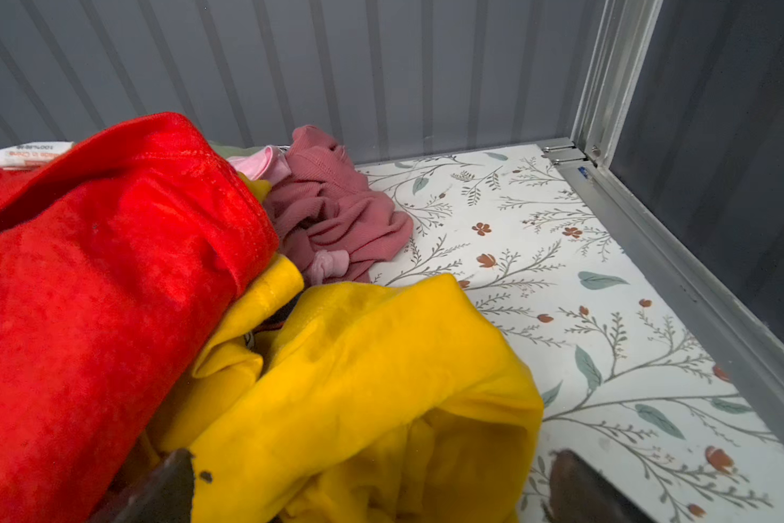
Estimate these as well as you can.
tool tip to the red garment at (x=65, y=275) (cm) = 11.8
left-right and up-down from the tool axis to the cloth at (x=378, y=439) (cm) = right by 0.4, then down by 3.6
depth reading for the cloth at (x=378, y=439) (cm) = 14.4
